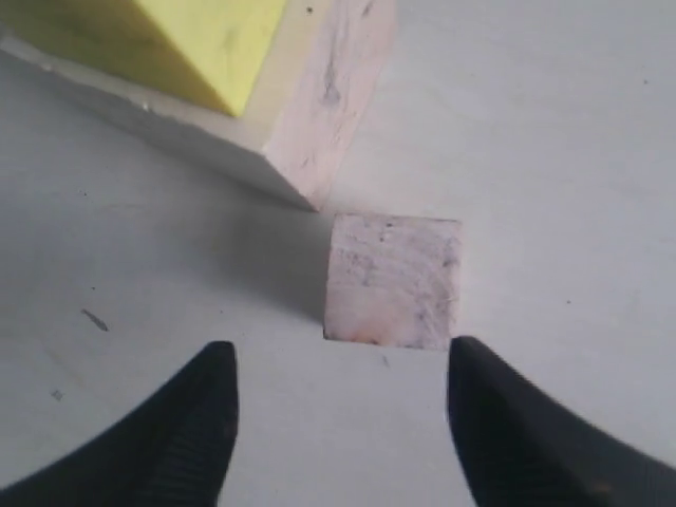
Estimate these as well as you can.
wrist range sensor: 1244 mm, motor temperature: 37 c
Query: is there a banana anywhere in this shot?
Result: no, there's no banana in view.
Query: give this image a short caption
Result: gripper over a small pinkish block
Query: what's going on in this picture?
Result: two dark, blurry gripper fingers reach toward a small pale pinkish block on a whitish marked surface, with a larger pale block with a yellow piece on top at the upper left.
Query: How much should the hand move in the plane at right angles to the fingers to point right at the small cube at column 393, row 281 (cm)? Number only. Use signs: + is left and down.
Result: -1.6, -0.6
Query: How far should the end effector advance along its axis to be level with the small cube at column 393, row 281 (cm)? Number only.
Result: 3.9
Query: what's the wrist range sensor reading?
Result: 1244 mm
